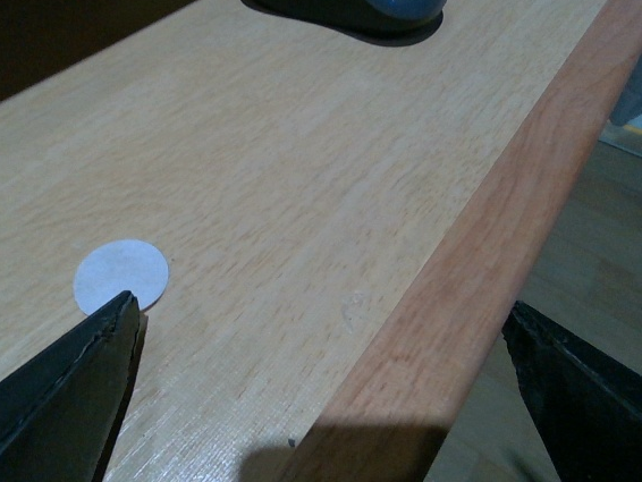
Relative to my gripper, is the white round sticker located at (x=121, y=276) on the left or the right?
left

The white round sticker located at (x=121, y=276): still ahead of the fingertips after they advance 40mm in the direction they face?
nope

